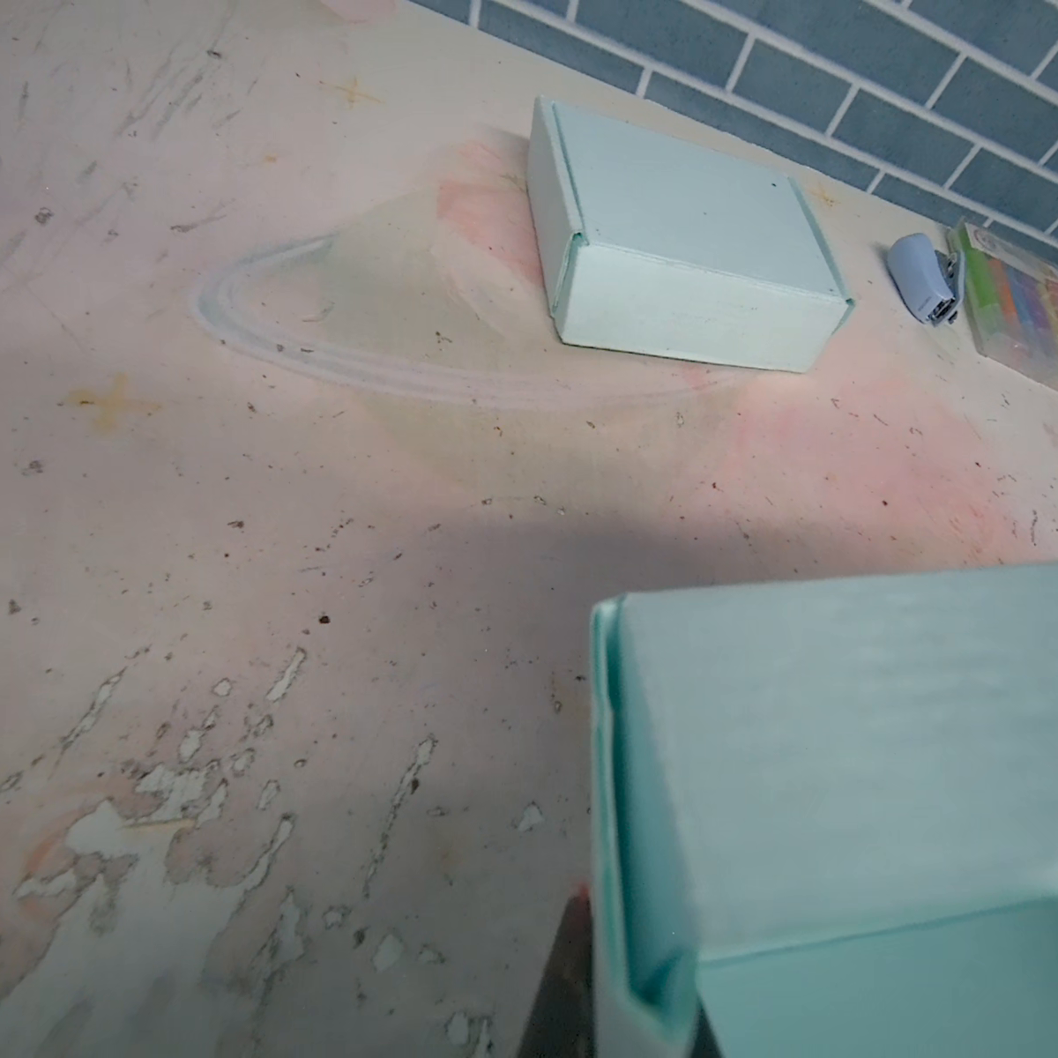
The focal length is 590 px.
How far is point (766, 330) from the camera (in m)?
0.306
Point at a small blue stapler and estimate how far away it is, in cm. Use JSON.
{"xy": [928, 277], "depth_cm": 40.4}
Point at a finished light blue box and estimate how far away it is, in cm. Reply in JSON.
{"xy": [964, 806], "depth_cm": 5.1}
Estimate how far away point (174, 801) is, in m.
0.155
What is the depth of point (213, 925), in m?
0.147
